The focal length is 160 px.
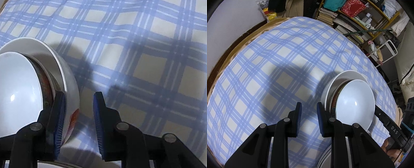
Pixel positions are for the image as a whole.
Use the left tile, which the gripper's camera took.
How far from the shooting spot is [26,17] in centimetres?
26.2

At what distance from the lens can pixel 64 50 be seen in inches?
8.10

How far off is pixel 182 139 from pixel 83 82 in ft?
0.408

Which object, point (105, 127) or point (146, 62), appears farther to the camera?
point (146, 62)

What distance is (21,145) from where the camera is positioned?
63 millimetres

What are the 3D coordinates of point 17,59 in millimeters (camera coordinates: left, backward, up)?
(87, -142, 23)

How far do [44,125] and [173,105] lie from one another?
120 mm

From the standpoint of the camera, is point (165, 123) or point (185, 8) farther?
point (185, 8)

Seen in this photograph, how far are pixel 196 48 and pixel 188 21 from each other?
0.037 meters

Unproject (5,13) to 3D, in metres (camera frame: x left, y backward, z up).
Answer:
(0.249, -0.318, 0.176)

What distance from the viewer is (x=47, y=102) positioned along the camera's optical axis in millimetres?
125

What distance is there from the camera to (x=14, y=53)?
0.136 metres

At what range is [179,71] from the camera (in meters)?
0.152

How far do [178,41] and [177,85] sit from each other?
0.049 metres

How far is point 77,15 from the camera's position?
21.9 centimetres

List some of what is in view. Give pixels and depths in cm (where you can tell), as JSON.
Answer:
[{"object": "checked cloth", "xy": [168, 53], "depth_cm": 15.9}, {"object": "larger white bowl", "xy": [51, 55]}, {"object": "white top bowl", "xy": [9, 98], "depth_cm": 16.9}, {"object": "red-patterned bowl", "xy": [47, 88], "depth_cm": 13.0}]

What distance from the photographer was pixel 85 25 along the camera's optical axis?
0.681 feet
